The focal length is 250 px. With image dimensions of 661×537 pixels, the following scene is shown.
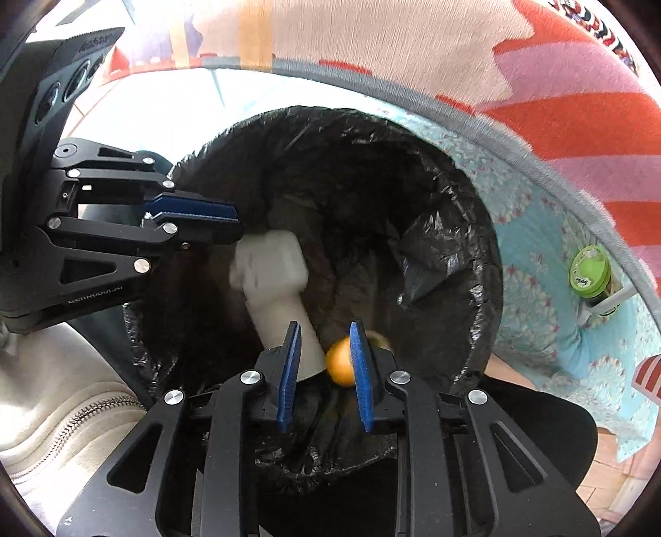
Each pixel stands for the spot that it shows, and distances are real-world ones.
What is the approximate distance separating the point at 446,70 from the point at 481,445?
0.12 m

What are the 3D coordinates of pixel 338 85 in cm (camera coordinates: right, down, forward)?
(0.4, -8.2, 9.0)

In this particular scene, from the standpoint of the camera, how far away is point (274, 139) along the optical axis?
15.8cm

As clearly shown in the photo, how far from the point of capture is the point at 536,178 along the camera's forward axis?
6.9 centimetres

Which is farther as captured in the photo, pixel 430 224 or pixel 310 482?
pixel 430 224

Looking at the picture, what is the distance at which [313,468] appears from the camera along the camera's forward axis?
0.10 meters

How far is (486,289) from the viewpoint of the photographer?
105 mm

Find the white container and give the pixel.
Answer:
(271,264)

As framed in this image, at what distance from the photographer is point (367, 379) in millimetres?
80

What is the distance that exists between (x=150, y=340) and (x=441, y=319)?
0.524ft

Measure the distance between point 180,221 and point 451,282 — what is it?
0.469ft

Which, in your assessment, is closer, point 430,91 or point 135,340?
point 430,91

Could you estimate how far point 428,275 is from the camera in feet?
0.47

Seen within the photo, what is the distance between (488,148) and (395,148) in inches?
2.69

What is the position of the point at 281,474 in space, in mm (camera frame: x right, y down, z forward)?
(-25, 104, 98)

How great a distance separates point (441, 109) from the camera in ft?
0.24

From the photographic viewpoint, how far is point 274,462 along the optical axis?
103 mm

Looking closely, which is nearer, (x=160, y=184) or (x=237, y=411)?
(x=237, y=411)
